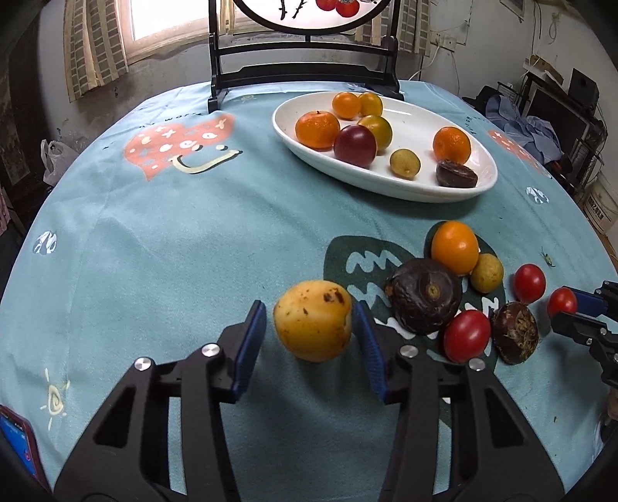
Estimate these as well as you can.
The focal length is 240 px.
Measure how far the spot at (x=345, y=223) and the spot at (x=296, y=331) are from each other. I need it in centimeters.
They're about 9.2 centimetres apart.
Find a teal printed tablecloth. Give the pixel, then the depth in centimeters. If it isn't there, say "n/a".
(x=154, y=251), 14.1 centimetres
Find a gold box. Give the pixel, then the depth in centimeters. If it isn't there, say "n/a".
n/a
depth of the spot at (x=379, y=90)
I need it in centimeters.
41.9 centimetres.
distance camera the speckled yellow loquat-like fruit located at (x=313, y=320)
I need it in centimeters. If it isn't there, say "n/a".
That's 9.3 centimetres.
